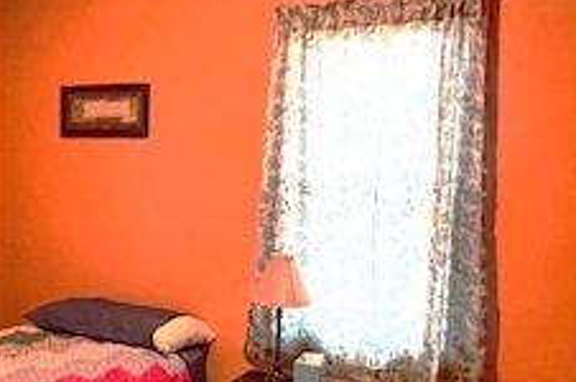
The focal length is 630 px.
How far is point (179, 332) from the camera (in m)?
2.992
